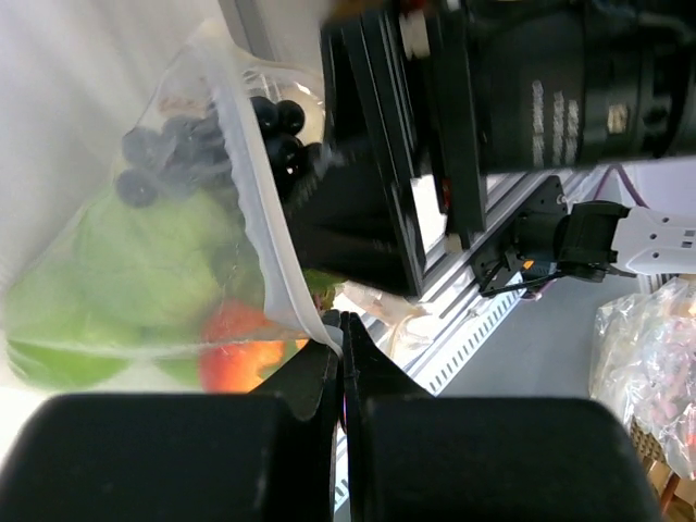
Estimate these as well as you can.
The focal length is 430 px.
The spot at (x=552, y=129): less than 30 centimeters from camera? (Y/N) Y
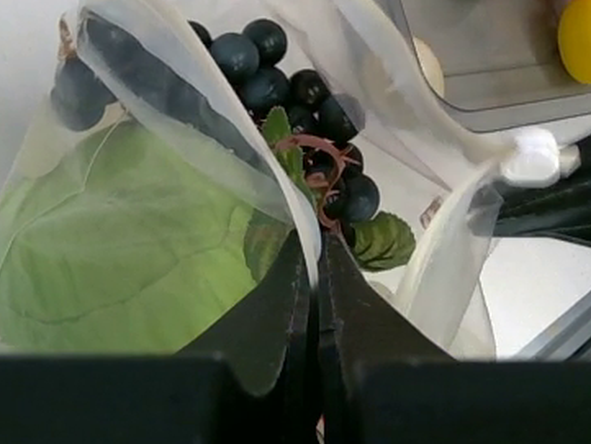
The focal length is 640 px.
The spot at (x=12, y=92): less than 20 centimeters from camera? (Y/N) N
